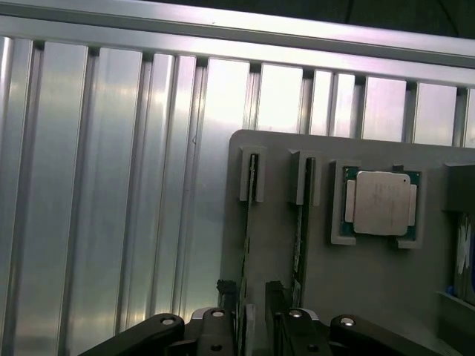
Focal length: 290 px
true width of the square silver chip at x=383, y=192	3.8 cm.
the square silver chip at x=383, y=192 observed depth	19.7 cm.
